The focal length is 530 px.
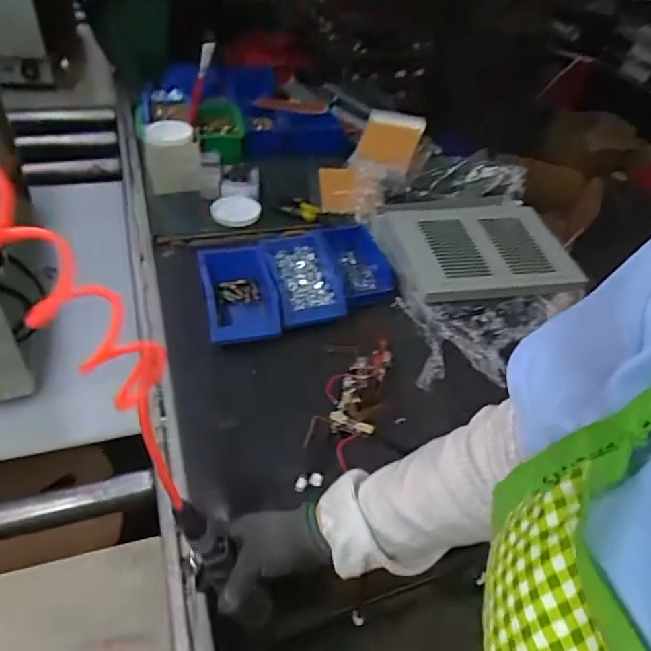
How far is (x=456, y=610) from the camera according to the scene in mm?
1042

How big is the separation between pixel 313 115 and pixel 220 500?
109.3 centimetres

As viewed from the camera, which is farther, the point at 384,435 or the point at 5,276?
the point at 5,276

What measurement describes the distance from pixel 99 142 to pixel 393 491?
133.7cm

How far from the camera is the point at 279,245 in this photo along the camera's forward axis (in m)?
0.981

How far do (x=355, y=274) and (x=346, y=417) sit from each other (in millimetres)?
337

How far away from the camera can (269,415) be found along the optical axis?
2.583ft

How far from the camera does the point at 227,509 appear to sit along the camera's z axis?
692 millimetres

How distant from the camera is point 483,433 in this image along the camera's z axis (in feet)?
1.413

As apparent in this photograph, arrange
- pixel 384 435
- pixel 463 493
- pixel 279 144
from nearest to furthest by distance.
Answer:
1. pixel 463 493
2. pixel 384 435
3. pixel 279 144

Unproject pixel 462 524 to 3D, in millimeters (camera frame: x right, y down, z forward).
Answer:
(112, 162, 437)

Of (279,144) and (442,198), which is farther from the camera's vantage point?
(279,144)

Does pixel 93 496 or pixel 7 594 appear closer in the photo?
pixel 7 594

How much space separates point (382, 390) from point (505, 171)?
633mm

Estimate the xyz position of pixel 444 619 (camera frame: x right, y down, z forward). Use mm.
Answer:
(232, 575, 1048)

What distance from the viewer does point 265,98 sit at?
1.451m

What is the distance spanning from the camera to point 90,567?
61.8 centimetres

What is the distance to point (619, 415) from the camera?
0.738 ft

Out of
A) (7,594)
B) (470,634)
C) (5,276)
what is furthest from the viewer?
(470,634)

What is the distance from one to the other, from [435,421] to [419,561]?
0.335 m

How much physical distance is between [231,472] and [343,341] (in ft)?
0.938

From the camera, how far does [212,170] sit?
114.2 cm

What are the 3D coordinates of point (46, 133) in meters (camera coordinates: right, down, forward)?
(-0.735, -0.505, 1.407)
